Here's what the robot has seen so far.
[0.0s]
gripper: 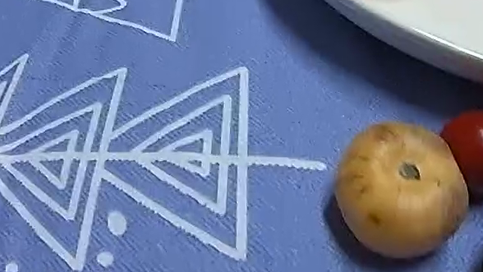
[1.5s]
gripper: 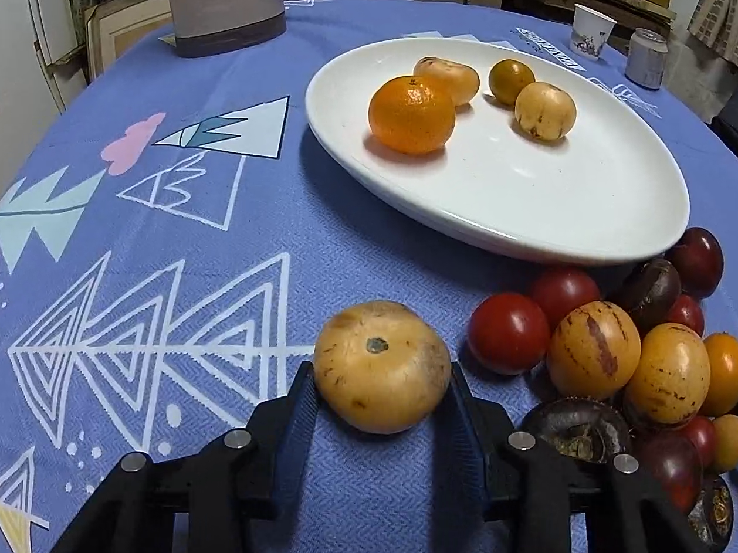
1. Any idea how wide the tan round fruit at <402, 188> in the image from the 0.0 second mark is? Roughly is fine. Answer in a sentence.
The tan round fruit at <402, 188> in the image from the 0.0 second mark is roughly 4 centimetres across.
